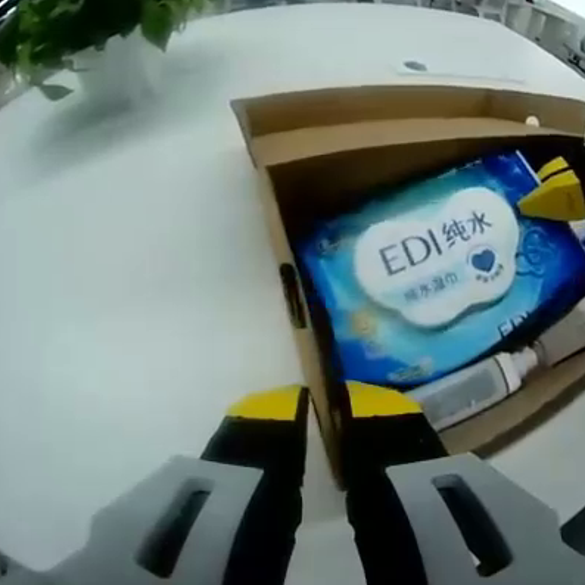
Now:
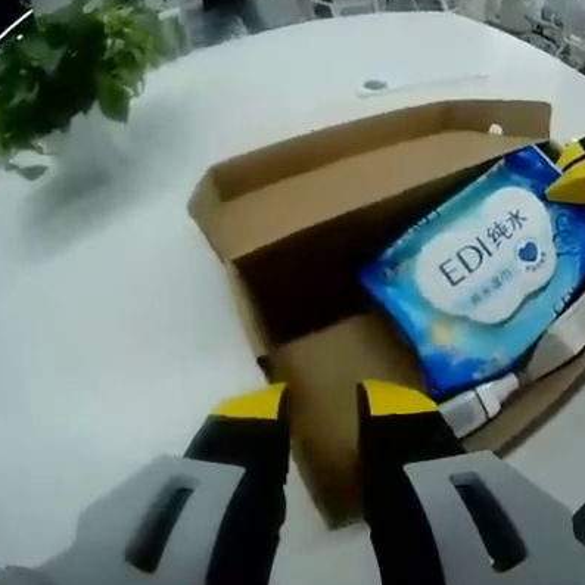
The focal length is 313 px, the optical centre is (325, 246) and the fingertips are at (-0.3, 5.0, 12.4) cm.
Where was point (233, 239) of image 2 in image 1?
[267, 153]
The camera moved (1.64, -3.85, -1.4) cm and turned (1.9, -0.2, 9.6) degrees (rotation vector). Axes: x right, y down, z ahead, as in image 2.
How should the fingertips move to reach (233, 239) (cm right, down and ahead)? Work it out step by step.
Match in image 1: (267, 153)
Lens distortion: small
With the camera's turn undone = (267, 153) rotated by (-1.9, 0.2, -9.6) degrees = (255, 175)
Shift in y = 175 − 239 = -64 px
Pixels from centre = 175 − 246 = -71 px
Depth = (focal length × move down − pixels from centre × move ahead) / shift = (313 × (-3.85) − (-71) × (-1.4)) / (-64) = (-1205.05 − 99.4) / (-64) = -1304.45 / (-64) = 20.4 cm
Right of the camera ≈ -6.2 cm
Down from the camera ≈ -0.5 cm
Offset = (right, down, depth) − fingertips = (-6.2, -0.5, 20.4) − (-0.3, 5.0, 12.4) = (-5.9, -5.5, 8.0) cm
Between the fingers? no
